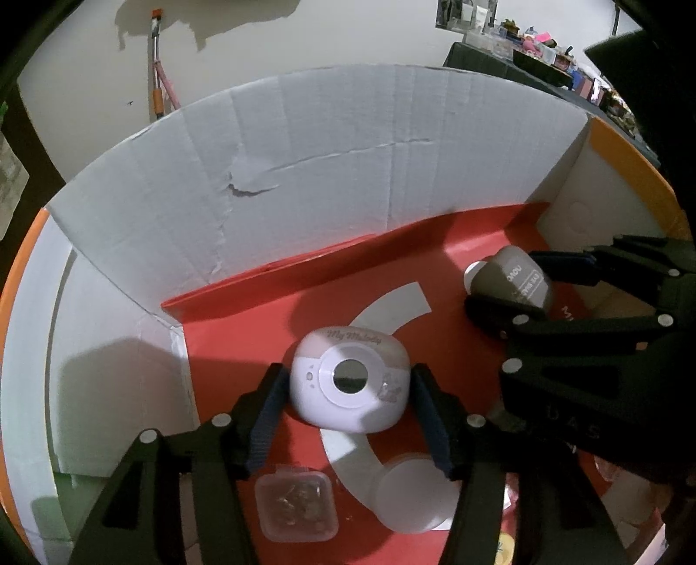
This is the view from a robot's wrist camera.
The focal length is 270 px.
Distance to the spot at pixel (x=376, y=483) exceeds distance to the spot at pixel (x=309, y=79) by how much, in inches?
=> 1.4 inches
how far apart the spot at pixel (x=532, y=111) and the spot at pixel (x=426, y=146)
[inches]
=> 2.6 inches
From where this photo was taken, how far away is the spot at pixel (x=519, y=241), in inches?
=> 6.2 inches
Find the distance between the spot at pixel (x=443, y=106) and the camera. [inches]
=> 3.2 inches
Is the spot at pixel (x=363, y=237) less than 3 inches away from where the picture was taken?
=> Nope
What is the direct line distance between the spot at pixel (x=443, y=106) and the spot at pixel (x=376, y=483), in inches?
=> 6.3 inches
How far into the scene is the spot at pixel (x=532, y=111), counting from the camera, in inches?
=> 3.3 inches
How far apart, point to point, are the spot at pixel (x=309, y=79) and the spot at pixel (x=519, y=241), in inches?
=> 6.6 inches
